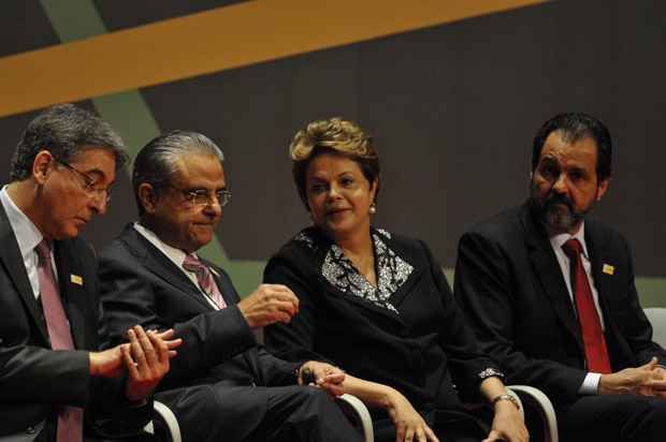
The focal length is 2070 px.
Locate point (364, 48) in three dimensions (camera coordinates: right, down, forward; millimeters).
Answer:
(161, -874, 10492)

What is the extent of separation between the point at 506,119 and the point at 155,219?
3.32 m

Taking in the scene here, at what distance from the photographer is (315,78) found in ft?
34.9

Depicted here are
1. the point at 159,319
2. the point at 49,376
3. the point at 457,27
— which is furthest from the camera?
the point at 457,27

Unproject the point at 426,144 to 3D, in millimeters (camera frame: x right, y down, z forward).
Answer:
(471, -385, 10375)

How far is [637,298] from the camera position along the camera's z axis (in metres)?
8.64

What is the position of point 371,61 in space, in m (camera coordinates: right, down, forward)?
(0.19, -0.81, 10.49)

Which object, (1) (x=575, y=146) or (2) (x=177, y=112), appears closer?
(1) (x=575, y=146)

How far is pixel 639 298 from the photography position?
9.79 metres

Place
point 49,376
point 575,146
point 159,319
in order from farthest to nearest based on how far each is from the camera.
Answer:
1. point 575,146
2. point 159,319
3. point 49,376

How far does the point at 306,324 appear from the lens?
23.8 ft

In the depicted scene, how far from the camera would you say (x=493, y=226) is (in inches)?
330

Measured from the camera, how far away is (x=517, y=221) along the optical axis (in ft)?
27.8

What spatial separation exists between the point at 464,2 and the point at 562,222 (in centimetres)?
214

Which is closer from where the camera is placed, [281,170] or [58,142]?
[58,142]

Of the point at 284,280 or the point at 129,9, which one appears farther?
the point at 129,9

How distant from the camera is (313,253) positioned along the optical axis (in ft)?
24.8

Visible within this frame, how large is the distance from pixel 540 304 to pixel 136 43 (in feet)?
11.5

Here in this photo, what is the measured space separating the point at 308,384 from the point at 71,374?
44.3 inches

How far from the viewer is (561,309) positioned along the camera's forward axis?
816 cm

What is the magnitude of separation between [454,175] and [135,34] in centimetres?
190

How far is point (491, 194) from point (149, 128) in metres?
1.91

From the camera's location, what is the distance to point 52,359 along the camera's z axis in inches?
223
